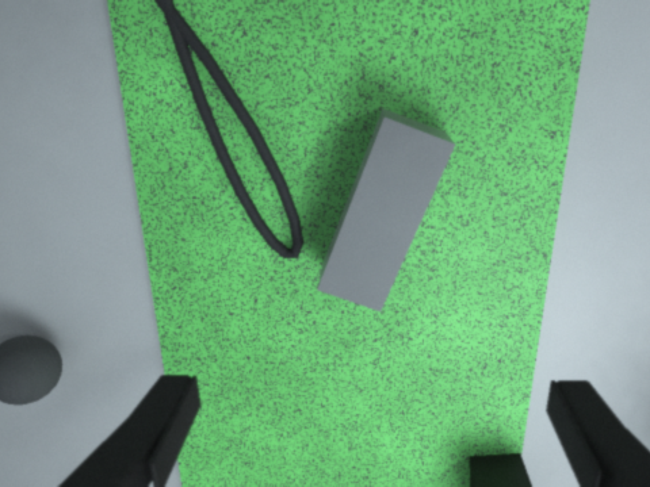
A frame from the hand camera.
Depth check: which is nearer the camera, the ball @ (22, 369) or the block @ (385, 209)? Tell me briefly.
The block.
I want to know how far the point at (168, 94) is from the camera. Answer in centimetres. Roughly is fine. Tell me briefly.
Somewhere near 27 centimetres.
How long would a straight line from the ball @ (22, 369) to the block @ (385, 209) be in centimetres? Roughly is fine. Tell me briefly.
Just about 22 centimetres.
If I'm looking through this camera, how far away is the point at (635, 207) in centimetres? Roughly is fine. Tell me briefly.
27 centimetres.
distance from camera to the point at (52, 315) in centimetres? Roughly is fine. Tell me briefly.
33 centimetres from the camera.
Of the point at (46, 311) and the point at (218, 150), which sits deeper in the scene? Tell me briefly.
The point at (46, 311), I'd say.
